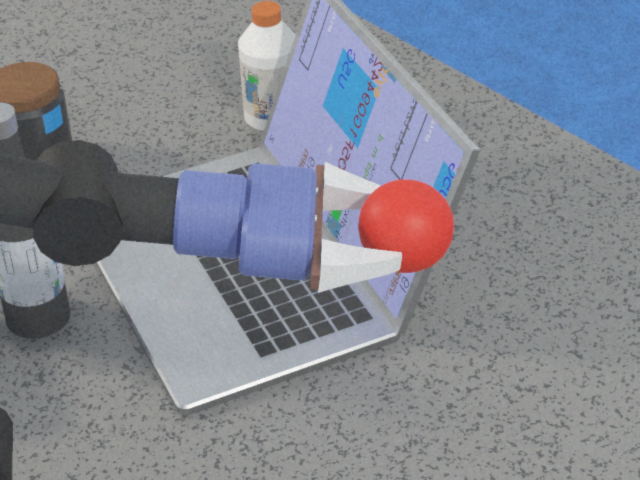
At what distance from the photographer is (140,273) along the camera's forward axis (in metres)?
1.483

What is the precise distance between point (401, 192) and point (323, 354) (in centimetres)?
34.4

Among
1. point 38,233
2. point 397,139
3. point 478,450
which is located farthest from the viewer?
point 397,139

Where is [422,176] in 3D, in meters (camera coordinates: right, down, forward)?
(0.090, -0.056, 1.376)

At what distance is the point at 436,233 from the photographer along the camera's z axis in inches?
42.19

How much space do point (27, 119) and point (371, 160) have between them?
1.182 feet

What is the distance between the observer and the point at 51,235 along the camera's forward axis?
3.499 ft

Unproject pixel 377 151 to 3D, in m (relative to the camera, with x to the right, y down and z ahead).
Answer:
(0.053, -0.081, 1.437)

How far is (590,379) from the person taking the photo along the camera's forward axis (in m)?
1.371

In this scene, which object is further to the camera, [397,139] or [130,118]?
[130,118]

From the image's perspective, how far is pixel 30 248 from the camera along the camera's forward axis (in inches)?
53.96

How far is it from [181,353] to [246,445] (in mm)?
119

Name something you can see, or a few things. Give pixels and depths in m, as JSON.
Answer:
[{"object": "laptop", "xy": [286, 322], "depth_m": 1.422}]

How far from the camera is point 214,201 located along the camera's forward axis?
1.068 meters

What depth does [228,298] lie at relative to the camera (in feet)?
4.756

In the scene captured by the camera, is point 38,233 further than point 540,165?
No

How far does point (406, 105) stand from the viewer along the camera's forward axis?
1398mm

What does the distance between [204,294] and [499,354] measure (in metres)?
0.278
